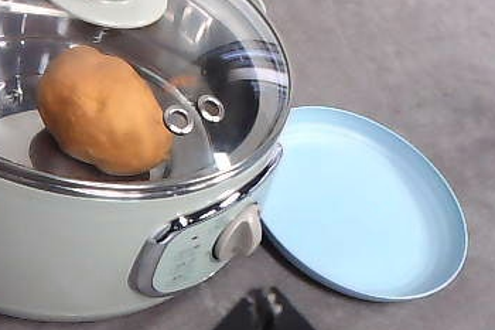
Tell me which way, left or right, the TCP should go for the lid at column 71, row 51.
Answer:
left
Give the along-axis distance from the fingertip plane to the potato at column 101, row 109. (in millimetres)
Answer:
253mm
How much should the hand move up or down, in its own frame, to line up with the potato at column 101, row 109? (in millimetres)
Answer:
down 22mm
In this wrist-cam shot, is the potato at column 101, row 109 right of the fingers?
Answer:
no
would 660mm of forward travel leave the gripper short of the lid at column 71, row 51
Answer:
no
